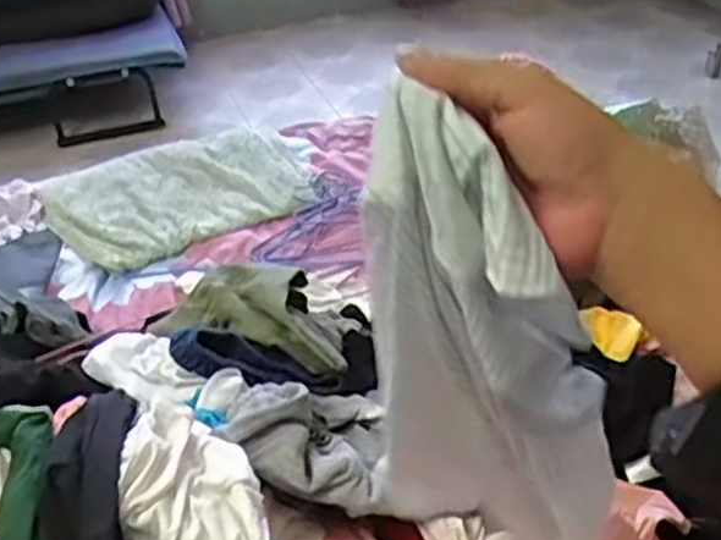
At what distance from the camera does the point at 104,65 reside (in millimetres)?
2654

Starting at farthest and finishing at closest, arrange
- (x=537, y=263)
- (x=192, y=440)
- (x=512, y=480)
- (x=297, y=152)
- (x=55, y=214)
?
(x=297, y=152)
(x=55, y=214)
(x=192, y=440)
(x=512, y=480)
(x=537, y=263)

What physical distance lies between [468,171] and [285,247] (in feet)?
3.605

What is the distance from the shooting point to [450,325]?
40.5cm

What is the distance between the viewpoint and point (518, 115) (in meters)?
0.337

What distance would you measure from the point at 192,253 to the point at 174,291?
0.114m

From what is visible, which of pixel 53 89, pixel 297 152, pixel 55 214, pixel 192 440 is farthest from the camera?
pixel 53 89

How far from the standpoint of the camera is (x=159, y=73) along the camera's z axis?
2680mm

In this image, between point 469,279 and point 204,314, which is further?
point 204,314

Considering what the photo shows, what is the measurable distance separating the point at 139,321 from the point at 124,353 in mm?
186

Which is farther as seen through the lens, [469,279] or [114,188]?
[114,188]

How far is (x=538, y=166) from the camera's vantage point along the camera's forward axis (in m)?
0.343

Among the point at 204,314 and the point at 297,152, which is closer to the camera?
the point at 204,314

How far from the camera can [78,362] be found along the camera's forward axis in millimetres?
1107

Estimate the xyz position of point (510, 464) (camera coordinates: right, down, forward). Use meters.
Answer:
(0.087, 0.113, 0.508)

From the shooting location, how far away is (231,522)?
2.374 ft

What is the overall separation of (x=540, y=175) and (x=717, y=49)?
2.633 metres

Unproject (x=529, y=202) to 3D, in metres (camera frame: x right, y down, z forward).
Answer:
(0.068, -0.027, 0.353)

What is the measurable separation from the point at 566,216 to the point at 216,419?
2.092ft

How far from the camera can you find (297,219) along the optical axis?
1.464 metres

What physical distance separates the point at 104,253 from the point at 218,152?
1.052 ft

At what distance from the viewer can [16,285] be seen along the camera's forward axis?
1.313m

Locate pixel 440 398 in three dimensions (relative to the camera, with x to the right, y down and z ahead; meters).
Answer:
(0.042, 0.068, 0.464)
